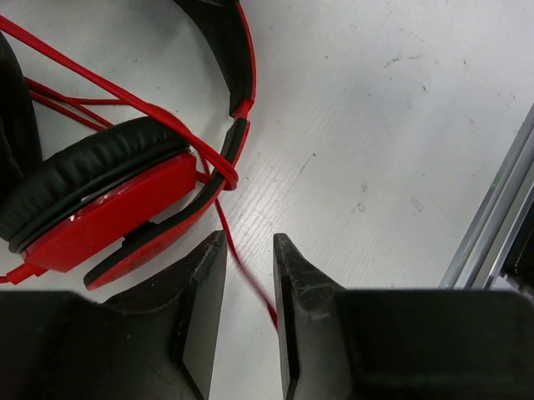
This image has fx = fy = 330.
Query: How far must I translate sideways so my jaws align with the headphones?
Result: Left: 6.4 cm.
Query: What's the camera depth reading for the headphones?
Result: About 11.8 cm.
